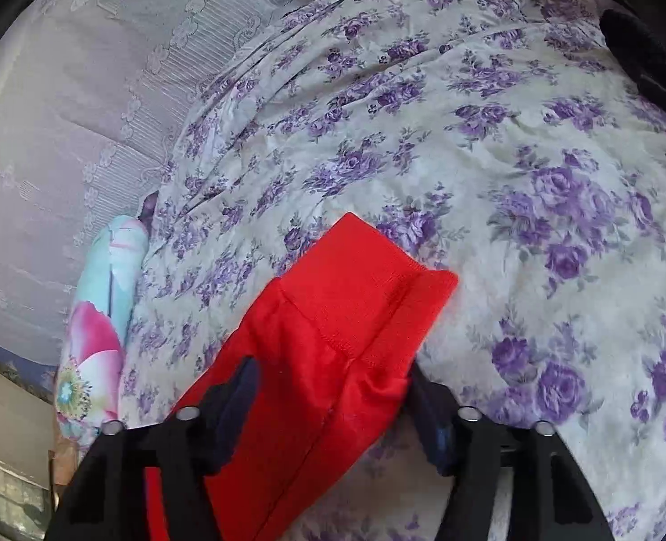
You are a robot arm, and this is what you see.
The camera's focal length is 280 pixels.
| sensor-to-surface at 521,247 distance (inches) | 4 |
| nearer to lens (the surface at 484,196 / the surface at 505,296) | surface at 505,296 |
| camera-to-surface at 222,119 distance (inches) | 12 |
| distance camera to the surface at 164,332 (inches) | 11 |
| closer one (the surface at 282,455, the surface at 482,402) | surface at 482,402 |
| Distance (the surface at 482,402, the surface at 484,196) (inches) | 4 |
